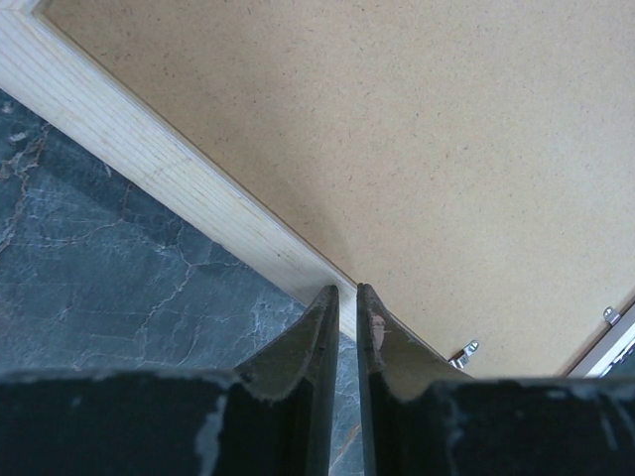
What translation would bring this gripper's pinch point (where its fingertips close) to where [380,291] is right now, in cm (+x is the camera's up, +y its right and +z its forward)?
(-0.3, 1.6, 2.5)

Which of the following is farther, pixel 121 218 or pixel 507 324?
pixel 507 324

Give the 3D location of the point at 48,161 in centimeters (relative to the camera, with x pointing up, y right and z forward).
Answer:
(2.1, -7.3, 12.2)

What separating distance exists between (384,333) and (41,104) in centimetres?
9.8

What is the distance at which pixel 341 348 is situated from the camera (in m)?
0.191

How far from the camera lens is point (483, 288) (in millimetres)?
198

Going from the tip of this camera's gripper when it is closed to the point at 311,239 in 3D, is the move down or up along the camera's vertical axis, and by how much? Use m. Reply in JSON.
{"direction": "up", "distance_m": 0.019}

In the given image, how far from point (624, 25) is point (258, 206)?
165mm

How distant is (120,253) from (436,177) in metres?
0.112

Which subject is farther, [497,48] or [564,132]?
[564,132]

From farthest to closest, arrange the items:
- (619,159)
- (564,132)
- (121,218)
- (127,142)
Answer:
1. (619,159)
2. (564,132)
3. (121,218)
4. (127,142)

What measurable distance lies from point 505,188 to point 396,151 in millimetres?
60

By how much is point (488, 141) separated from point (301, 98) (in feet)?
0.260

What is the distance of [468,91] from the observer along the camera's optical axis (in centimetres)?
14.9

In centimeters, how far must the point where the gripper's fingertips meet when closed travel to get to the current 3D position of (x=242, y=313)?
4.2

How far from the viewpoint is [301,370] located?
0.077 m

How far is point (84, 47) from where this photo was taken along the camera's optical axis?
107mm

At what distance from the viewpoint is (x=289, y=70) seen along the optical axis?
0.408ft

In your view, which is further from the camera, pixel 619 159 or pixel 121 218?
pixel 619 159

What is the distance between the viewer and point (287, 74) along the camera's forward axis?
124 millimetres

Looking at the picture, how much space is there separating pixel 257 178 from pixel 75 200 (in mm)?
52

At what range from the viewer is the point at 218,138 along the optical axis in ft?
0.412

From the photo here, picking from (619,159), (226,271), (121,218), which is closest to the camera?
(121,218)

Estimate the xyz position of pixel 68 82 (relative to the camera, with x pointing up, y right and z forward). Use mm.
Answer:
(37, -59, 106)

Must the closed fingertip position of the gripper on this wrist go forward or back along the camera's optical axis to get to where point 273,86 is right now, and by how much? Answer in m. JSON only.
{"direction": "back", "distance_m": 0.024}

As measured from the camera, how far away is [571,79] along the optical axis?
0.542 ft

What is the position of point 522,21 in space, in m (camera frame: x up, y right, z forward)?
(0.077, 0.073, 0.146)
